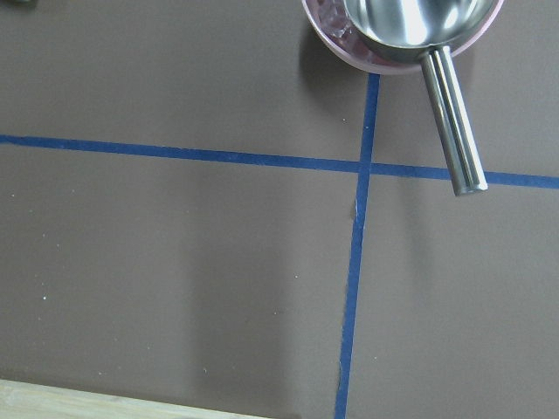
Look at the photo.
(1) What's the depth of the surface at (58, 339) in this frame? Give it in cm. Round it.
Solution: Close to 39 cm.
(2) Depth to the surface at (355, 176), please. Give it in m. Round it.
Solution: Roughly 0.36 m.
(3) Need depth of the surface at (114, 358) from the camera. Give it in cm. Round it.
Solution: Roughly 39 cm from the viewpoint.
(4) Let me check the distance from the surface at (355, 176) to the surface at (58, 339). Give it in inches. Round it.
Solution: Roughly 13 in.
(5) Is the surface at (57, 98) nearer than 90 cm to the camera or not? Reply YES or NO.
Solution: YES
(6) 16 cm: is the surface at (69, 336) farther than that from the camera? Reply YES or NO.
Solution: YES
